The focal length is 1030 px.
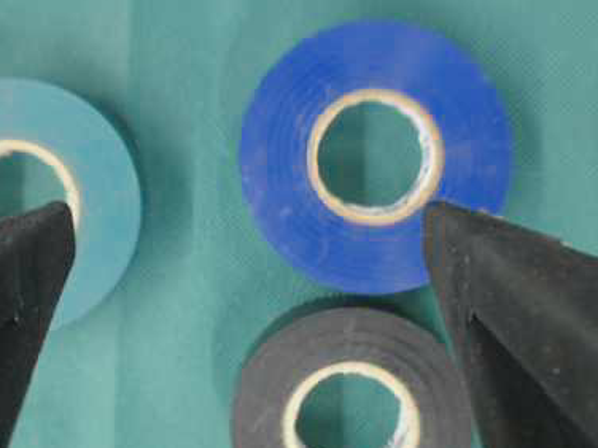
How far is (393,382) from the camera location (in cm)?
28.2

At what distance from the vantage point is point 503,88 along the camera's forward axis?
0.288m

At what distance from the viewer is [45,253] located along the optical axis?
13.9 cm

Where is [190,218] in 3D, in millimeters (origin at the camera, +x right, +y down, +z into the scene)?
(-31, -2, 291)

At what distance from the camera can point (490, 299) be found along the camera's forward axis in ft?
0.402

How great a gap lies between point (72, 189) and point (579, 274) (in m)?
0.187

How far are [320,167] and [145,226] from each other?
2.05 inches

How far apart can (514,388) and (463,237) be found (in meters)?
0.020

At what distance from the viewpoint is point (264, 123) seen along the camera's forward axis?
0.272 metres

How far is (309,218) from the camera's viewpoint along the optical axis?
275 millimetres

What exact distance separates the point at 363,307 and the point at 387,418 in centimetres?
3.2

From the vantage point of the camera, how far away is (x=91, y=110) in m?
0.271

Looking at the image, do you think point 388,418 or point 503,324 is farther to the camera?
point 388,418

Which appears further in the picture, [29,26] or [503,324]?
[29,26]

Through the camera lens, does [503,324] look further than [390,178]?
No

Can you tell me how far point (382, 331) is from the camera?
0.280 m

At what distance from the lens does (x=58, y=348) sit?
0.295m

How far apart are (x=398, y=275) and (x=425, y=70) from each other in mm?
55

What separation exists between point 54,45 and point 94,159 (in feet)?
0.120

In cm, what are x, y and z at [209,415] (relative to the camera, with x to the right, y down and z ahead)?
(-2.6, 5.5, 30.0)

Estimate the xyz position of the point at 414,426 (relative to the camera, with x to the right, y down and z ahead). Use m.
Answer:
(0.031, 0.055, 0.284)
